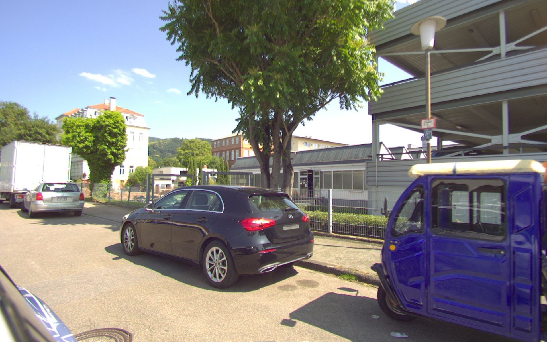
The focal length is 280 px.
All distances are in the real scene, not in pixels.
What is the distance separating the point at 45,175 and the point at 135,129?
53.3 m

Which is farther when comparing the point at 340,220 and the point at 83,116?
the point at 83,116

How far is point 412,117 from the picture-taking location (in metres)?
11.7

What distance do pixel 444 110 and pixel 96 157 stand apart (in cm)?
1847

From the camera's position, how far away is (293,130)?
1088 cm

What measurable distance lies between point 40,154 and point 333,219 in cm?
1520

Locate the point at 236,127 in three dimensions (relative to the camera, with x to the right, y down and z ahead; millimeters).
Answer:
(-1406, -1786, 12255)

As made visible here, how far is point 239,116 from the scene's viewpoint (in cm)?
1137

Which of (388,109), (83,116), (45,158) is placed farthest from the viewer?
(83,116)

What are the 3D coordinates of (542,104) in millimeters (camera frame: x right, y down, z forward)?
(9791, -2294, 10200)

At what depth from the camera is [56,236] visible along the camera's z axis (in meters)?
8.43

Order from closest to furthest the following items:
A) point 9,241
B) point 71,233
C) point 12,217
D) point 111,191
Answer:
point 9,241 → point 71,233 → point 12,217 → point 111,191

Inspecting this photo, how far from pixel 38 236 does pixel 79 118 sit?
6241 cm

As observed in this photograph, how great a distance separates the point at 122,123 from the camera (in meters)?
18.0

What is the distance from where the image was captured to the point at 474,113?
10.7 metres

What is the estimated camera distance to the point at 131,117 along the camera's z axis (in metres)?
65.4

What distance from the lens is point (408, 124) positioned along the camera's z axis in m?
14.1

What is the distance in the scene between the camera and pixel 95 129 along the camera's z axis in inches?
688

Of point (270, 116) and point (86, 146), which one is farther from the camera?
point (86, 146)

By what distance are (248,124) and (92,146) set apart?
38.6 ft

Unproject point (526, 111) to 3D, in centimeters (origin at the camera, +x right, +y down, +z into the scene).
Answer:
(1042, -229, 1153)

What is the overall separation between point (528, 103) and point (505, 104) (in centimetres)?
214

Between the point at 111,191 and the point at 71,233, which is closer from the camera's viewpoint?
the point at 71,233
